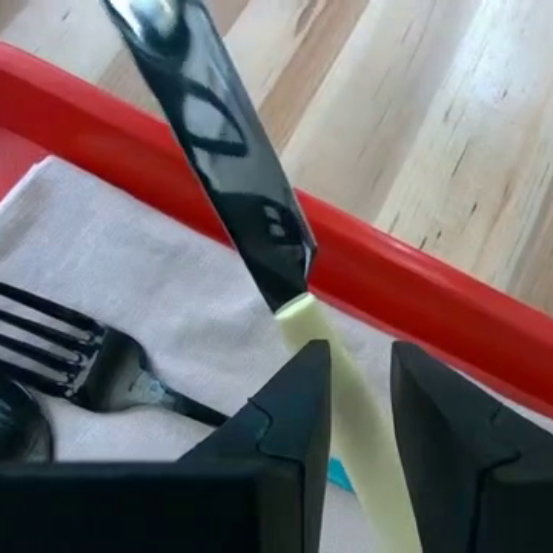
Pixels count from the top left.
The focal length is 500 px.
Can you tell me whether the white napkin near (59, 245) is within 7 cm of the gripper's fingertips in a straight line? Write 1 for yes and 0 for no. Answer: 0
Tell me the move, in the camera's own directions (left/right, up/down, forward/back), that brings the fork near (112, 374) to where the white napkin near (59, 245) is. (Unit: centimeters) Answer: left: 2.0 cm, up: 4.1 cm, forward: 0.7 cm
